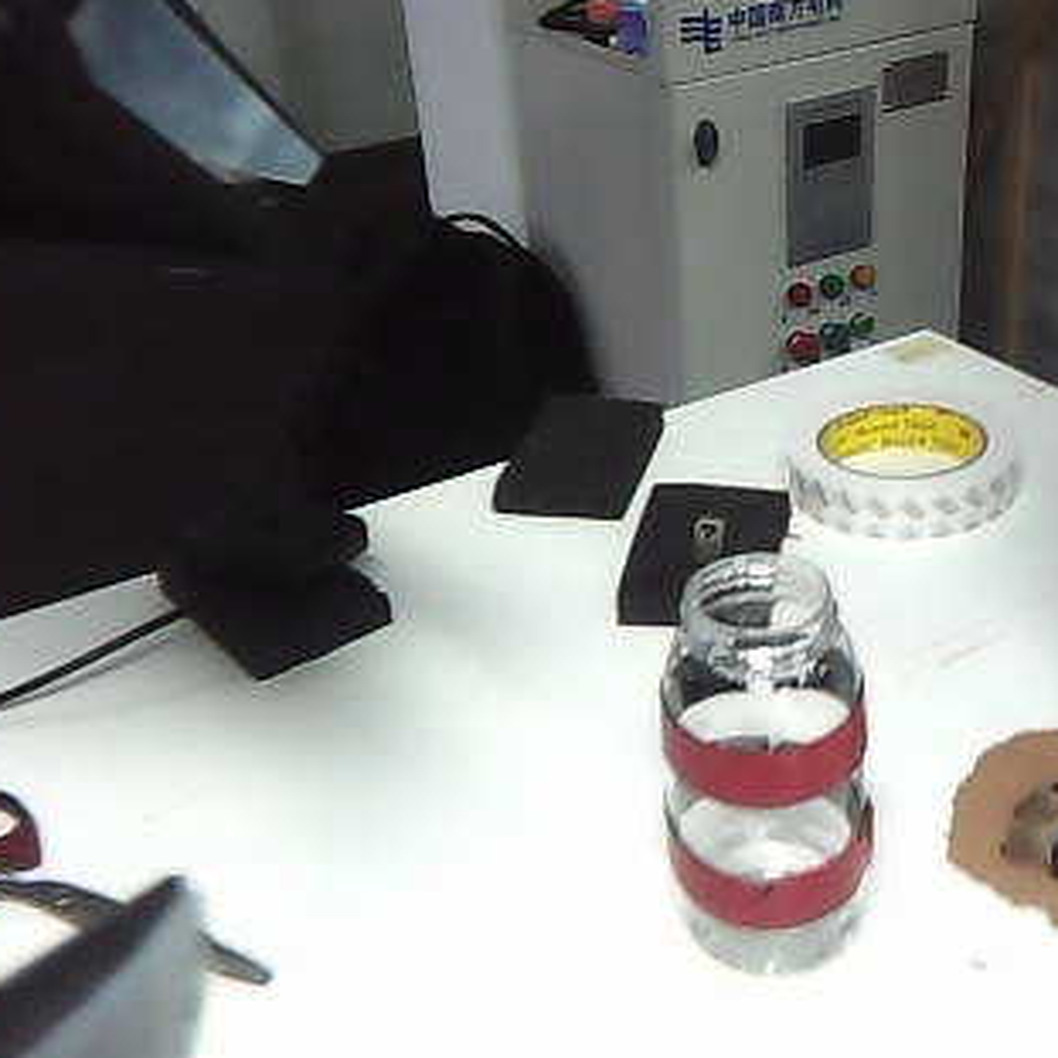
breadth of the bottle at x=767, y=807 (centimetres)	5.7
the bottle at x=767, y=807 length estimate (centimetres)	13.4
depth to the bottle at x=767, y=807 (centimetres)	45.5
